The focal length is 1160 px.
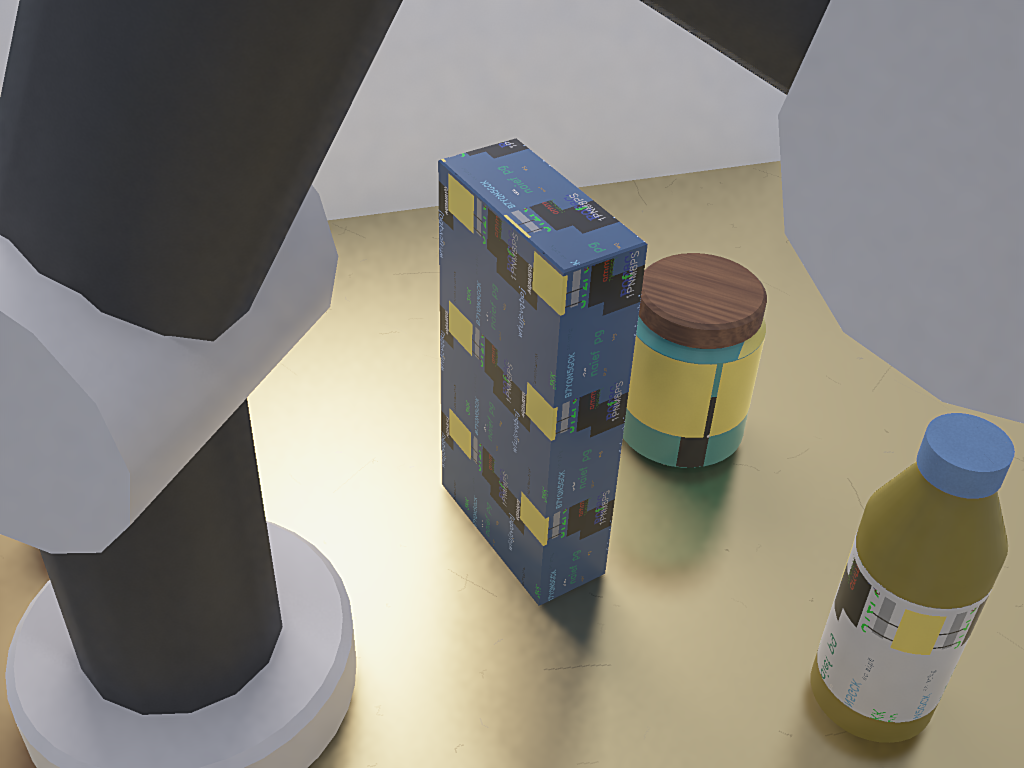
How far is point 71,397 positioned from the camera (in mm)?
300

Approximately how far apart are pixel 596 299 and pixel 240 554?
6.22 inches

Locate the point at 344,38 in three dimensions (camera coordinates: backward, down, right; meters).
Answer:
(-0.253, -0.075, -0.036)

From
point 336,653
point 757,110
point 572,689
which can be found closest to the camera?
point 336,653

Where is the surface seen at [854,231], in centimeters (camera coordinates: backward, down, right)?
(-20.8, -2.7, 6.1)

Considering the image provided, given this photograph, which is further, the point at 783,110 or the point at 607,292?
the point at 607,292

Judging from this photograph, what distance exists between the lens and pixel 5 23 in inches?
24.83

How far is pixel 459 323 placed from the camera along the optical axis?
0.501 metres

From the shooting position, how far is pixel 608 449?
0.488 m

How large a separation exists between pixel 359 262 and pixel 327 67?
47.8 cm

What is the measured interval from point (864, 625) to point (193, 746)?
25.9 cm

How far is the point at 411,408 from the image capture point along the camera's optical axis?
24.82 inches

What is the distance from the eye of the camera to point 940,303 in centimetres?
21.0

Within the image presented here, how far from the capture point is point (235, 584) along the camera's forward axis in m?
0.419

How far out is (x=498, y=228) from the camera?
44.1cm

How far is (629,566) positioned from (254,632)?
0.188m

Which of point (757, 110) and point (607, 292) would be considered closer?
point (607, 292)
